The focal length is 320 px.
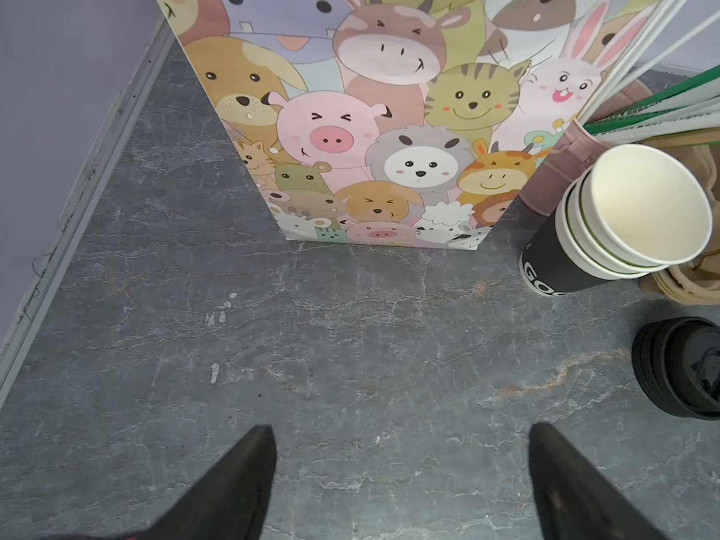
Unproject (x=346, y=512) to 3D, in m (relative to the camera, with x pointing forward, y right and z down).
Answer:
(0.280, -0.010, 0.192)

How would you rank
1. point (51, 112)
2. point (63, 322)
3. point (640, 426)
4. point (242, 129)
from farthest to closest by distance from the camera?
point (51, 112), point (63, 322), point (640, 426), point (242, 129)

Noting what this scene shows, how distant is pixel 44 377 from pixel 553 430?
0.410 meters

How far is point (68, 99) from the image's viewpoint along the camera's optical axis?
1.324 ft

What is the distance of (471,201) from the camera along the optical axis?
0.252 meters

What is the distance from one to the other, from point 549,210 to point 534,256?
84 millimetres

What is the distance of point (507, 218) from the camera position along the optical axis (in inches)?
14.14

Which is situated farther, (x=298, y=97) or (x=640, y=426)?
(x=640, y=426)

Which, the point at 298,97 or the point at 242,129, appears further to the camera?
the point at 242,129

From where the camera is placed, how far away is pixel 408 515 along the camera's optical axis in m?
0.277

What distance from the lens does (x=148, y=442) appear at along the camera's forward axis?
30.3 cm

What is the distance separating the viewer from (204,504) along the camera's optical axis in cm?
7.0

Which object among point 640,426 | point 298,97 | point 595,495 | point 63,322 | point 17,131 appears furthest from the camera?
point 17,131

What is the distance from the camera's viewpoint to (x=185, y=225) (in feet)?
1.194

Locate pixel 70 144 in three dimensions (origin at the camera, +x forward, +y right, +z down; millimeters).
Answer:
(413, -333, -138)

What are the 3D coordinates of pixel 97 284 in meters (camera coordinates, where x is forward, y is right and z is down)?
(0.347, -0.253, 0.012)

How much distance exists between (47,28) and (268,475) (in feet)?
1.642

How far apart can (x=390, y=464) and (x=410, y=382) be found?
68mm

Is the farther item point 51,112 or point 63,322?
point 51,112

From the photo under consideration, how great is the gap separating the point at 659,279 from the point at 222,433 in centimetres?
43.5

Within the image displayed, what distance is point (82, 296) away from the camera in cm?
34.3

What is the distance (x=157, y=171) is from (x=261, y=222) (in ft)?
0.433

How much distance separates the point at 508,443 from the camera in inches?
11.40
